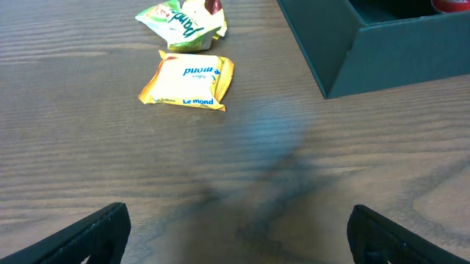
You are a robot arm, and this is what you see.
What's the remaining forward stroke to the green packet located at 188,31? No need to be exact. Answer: Roughly 19 cm
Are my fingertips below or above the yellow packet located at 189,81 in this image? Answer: Below
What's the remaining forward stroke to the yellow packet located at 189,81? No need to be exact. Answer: Roughly 14 cm
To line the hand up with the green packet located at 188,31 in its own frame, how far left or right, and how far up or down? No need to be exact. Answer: 5 cm left, 6 cm up
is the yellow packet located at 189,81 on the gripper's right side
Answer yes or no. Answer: No
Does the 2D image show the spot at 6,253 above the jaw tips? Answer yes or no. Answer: No
